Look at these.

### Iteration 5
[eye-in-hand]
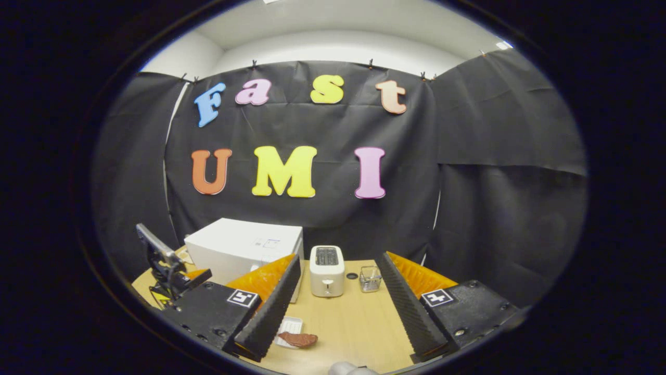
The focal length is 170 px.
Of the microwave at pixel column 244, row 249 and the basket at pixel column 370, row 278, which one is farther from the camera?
the basket

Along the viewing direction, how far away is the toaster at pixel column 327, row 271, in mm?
approx. 489 mm

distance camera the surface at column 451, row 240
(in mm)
approx. 727 mm


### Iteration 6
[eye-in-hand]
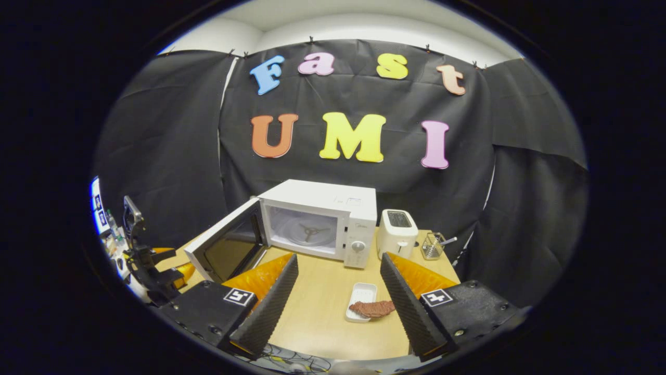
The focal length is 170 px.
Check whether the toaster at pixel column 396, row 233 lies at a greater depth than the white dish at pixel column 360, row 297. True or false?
true

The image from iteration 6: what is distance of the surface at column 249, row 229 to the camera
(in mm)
approx. 496 mm

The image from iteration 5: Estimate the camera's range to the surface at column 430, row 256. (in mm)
approx. 876 mm

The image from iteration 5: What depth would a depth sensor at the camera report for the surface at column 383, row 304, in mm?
approx. 462 mm

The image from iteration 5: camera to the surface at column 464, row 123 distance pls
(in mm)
approx. 607 mm

